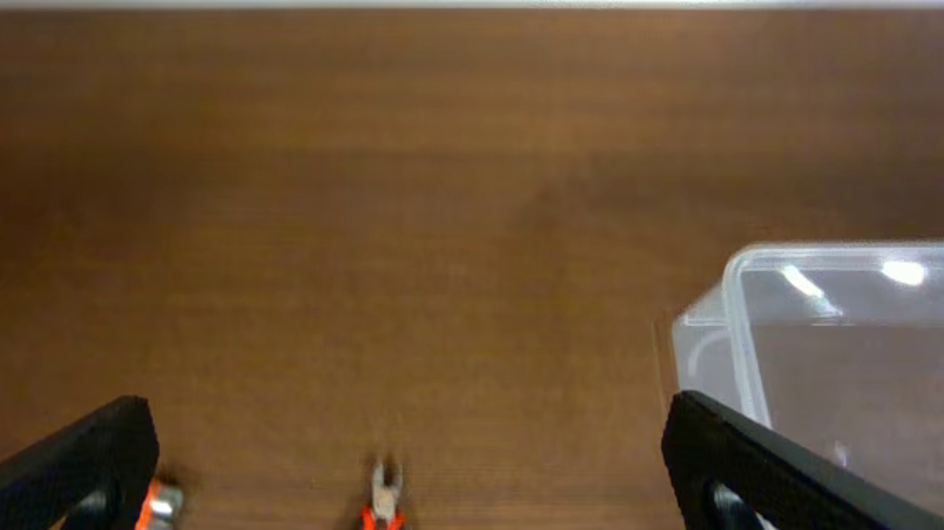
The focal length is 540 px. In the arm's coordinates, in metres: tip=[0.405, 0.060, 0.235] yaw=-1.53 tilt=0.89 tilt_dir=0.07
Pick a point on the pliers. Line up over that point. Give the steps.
Pliers: at (384, 494)
Spot straight below the gripper: (427, 464)
Gap right in the image ≈ -0.025 m
Gap up in the image ≈ -0.016 m
Image right, in the arm's axes = (cos(yaw), sin(yaw)) = (cos(-1.53), sin(-1.53)) = (0.041, -0.999)
Image up, in the arm's axes = (-sin(yaw), cos(yaw)) = (0.999, 0.041)
Move = gap right × image right + gap up × image up = -0.025 × (0.041, -0.999) + (-0.016) × (0.999, 0.041) = (-0.017, 0.024) m
Target = tip + move = (0.405, 0.060) + (-0.017, 0.024) = (0.388, 0.084) m
Distance to move = √((-0.017)² + 0.024²) = 0.029 m
Lined up to begin with (within 0.02 m)? 0.029 ≥ 0.02, so no
